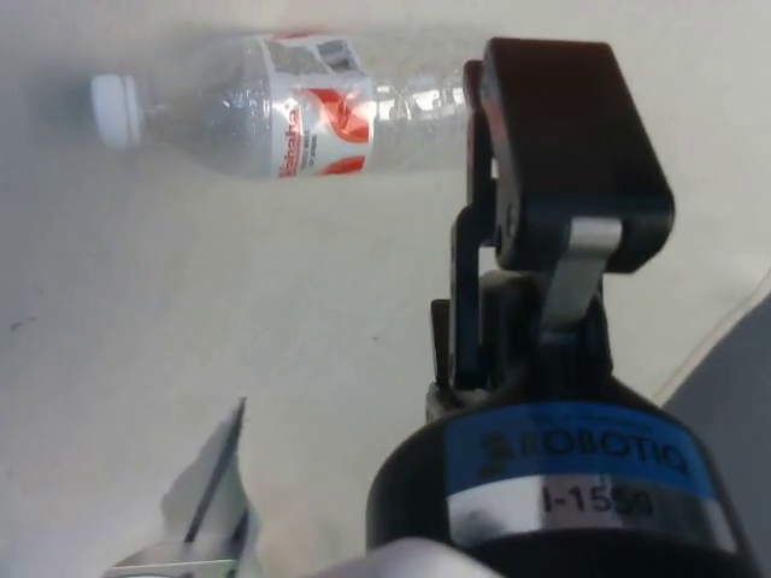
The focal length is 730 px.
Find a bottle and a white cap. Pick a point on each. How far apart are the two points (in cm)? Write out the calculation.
Bottle: pixel (309, 102), depth ≈ 32.9 cm
White cap: pixel (113, 93), depth ≈ 32.1 cm
Offset across the image ≈ 8.4 cm
Depth offset = 32.9 - 32.1 = 0.8 cm
Total distance = sqrt(offset across the image^2 + depth offset^2) = sqrt(8.4^2 + 0.8^2) = 8.4 cm
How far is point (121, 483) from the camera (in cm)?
52.8
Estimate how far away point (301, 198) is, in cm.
43.3
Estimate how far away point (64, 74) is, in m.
0.347
